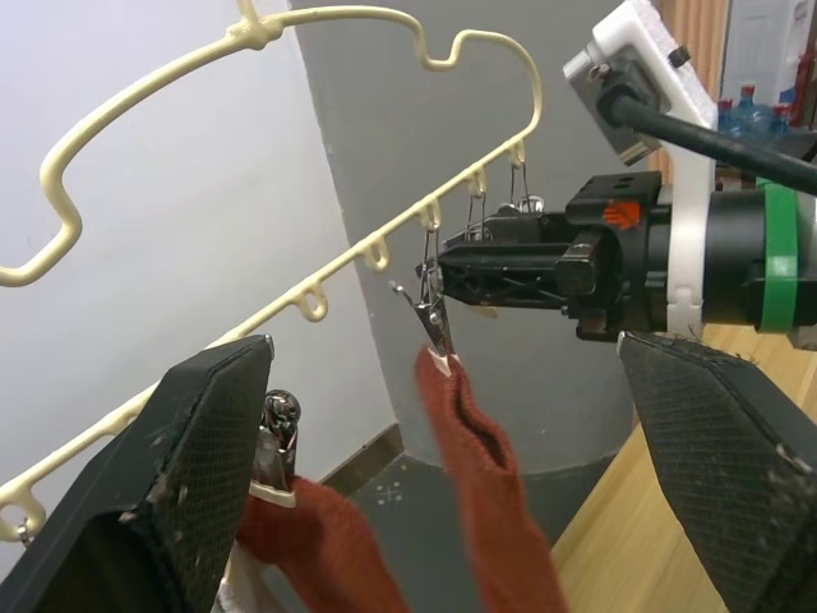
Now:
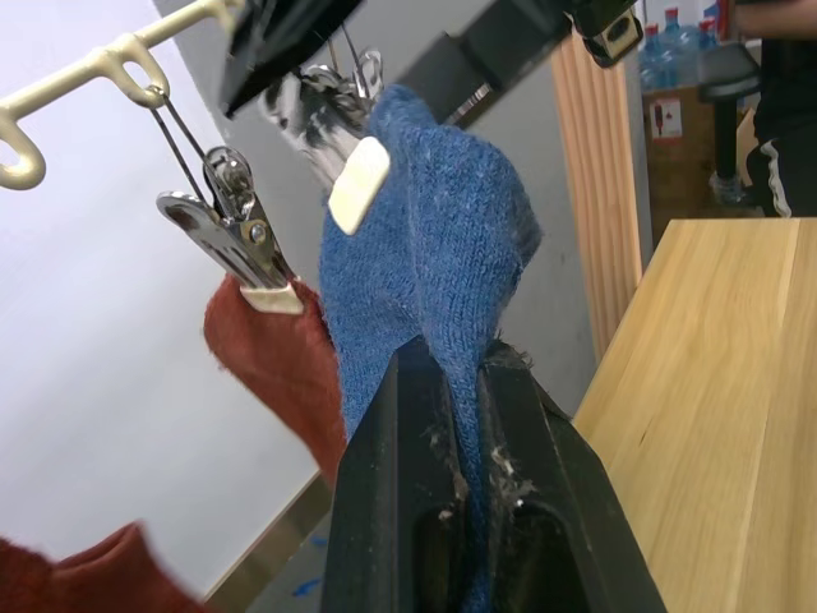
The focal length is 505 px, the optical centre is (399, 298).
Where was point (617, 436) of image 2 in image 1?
[649, 475]
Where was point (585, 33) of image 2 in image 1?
moved
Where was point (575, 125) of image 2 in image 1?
hidden
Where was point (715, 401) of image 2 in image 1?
hidden
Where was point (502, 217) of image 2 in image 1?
moved
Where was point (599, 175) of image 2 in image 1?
hidden
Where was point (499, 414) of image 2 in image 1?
on the gripper
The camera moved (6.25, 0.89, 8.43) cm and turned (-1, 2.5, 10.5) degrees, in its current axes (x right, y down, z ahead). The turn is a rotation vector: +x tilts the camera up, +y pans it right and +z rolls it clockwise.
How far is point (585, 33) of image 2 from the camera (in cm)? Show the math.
Match in image 1: it moved, so can't triangulate
Estimated depth ≈ 15.2 cm
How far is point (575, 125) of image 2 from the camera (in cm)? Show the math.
Match in image 1: hidden, so can't triangulate
Estimated depth ≈ 37.5 cm
